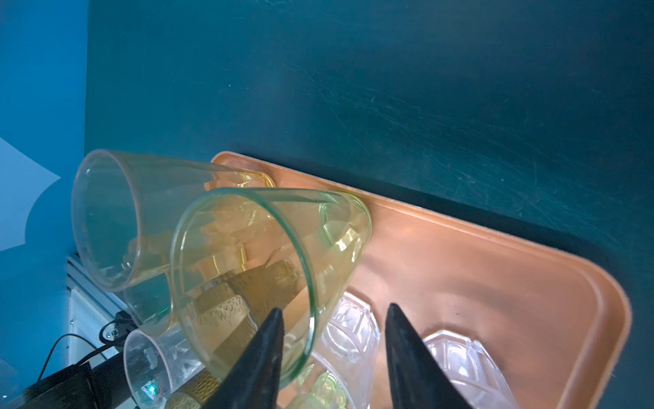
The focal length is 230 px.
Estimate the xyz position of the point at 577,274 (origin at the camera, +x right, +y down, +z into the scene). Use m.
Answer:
(0.169, 0.056, 0.157)

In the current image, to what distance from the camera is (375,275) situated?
214mm

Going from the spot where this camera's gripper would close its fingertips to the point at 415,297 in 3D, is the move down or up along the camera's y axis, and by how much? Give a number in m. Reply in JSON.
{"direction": "down", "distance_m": 0.039}

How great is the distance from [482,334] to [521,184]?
113mm

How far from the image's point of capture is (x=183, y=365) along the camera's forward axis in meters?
0.209

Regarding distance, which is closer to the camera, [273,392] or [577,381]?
[273,392]

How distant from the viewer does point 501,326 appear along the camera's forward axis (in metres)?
0.176

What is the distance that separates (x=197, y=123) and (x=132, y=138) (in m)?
0.159

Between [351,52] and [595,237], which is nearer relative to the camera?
[595,237]

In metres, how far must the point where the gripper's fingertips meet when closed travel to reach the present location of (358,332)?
0.155

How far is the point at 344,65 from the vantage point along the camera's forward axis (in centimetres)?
21.8

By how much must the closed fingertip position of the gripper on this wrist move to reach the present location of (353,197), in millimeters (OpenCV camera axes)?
(23, -42, 119)

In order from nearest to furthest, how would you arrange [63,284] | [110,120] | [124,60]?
[124,60] → [110,120] → [63,284]

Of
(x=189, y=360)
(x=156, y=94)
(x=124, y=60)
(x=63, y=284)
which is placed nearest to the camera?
(x=189, y=360)

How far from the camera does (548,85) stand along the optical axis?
15.9cm

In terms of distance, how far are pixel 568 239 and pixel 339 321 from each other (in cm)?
19.4

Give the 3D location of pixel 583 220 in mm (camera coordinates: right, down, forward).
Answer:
(173, 21, 156)

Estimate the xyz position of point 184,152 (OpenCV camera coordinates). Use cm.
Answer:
(-20.2, -4.5, 32.1)

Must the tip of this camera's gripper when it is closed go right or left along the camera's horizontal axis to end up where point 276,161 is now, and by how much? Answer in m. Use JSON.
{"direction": "left", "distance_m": 0.058}

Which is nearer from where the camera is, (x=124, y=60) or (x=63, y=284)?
(x=124, y=60)

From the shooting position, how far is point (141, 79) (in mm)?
353

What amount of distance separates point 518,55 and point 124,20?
52.4cm

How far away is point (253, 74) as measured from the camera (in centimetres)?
26.2

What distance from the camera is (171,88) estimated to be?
0.324 metres

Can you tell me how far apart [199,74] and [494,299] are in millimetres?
386

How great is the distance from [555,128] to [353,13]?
0.183 meters

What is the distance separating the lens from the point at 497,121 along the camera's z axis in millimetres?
172
